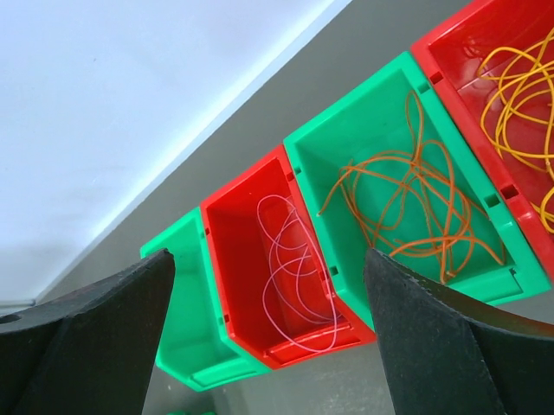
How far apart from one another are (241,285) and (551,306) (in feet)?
0.825

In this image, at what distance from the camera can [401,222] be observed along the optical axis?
304mm

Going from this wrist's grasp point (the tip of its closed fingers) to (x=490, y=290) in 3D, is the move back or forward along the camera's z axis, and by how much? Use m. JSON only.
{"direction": "forward", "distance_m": 0.074}

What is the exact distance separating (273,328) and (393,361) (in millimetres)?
248

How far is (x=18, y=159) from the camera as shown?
47.1 centimetres

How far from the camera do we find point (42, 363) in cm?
6.3

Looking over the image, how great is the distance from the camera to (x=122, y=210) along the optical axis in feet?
2.105

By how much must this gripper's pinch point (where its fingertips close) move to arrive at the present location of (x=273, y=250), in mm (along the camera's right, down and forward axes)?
(-1, 25, 238)

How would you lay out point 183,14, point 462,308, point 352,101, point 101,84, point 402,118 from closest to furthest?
point 462,308, point 352,101, point 402,118, point 183,14, point 101,84

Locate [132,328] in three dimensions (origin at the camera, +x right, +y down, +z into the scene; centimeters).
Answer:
(-4.4, 3.6, 10.3)

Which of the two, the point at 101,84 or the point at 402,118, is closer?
the point at 402,118

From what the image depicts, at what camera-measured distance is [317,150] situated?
0.311 m

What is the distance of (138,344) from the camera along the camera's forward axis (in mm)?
108

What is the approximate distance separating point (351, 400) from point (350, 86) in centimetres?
31.2

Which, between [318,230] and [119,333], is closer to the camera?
[119,333]

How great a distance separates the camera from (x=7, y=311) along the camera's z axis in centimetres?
84.9

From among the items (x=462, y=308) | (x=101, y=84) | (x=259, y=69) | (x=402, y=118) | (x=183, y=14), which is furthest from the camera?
(x=259, y=69)

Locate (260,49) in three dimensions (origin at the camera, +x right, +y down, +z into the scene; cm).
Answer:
(-2.1, -21.0, 44.0)

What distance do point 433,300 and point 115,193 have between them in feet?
2.016

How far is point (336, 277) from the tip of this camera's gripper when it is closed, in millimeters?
114

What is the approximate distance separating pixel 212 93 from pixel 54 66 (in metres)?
0.189

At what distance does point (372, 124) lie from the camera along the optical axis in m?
0.300

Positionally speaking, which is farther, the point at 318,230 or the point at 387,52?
the point at 387,52

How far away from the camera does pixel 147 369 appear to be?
117 mm

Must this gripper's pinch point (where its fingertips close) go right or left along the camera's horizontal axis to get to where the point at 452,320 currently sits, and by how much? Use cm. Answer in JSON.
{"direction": "right", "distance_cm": 4.4}

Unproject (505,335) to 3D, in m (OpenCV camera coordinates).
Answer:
(0.042, 0.023, 0.061)

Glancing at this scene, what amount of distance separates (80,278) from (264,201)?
0.533 m
